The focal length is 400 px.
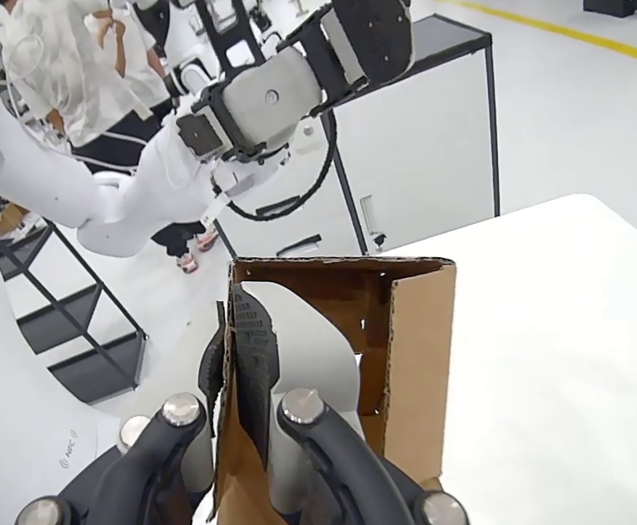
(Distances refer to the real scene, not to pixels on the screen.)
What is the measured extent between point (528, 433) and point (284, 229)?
818mm

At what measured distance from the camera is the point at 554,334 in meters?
0.58

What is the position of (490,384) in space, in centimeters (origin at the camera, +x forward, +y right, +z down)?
(54.2, 22.3, 16.4)

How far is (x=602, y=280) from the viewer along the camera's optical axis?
0.63 meters

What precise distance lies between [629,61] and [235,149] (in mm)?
3237

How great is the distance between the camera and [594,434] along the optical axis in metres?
0.46

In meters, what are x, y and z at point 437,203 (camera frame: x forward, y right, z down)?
(1.145, 0.307, -0.152)

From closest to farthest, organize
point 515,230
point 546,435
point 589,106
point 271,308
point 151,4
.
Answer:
point 271,308 < point 546,435 < point 515,230 < point 151,4 < point 589,106

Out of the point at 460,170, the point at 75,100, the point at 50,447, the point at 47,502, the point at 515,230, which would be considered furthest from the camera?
the point at 75,100

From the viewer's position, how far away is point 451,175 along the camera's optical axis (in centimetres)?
110.2

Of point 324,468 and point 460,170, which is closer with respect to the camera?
point 324,468

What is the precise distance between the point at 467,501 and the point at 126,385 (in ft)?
6.16

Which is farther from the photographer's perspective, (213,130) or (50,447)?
(50,447)

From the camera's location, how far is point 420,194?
112.4 cm

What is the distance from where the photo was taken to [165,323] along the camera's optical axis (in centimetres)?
224.7

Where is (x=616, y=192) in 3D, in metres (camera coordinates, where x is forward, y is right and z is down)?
(1.782, 1.206, -0.280)

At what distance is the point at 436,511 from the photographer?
0.07 m

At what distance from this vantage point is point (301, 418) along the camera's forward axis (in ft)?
0.25

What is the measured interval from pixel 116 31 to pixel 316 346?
193.3 centimetres

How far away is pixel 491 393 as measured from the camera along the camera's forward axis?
53.2 centimetres

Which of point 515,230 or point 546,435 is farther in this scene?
point 515,230

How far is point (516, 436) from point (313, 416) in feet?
1.64

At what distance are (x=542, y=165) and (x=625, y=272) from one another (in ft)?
5.44
